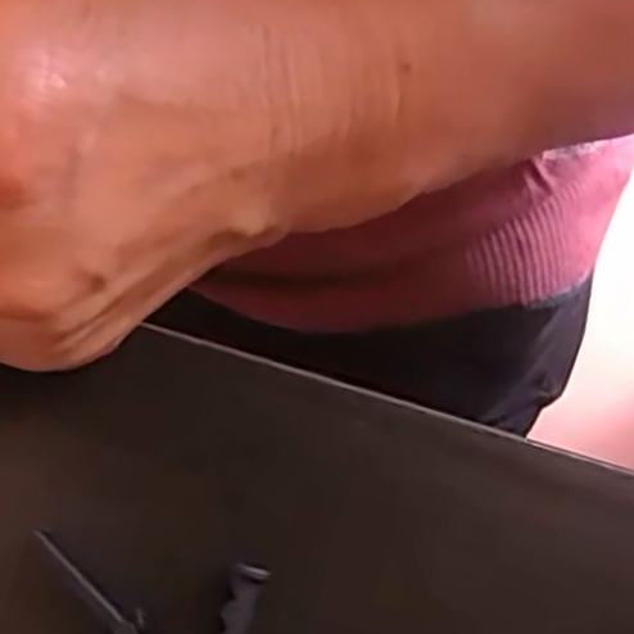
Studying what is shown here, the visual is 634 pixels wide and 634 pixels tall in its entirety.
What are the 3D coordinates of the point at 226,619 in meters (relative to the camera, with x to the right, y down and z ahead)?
(-0.017, 0.055, 0.169)

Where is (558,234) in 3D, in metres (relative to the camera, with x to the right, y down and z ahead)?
(0.091, -0.031, 0.361)

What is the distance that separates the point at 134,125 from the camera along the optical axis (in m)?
0.139

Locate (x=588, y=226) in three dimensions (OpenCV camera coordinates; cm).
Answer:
(10.4, -3.5, 37.1)

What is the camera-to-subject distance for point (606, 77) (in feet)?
0.707

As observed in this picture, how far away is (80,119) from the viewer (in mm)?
131

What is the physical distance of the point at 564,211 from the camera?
1.187 ft

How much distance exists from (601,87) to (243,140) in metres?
0.098

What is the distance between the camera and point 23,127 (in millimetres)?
125

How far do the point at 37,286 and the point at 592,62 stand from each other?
0.443 ft

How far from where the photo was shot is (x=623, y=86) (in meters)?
0.220

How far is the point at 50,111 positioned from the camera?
0.418ft

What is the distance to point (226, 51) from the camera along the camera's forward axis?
153mm

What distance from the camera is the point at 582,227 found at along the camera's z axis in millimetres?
368

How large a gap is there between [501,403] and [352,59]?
0.849 feet
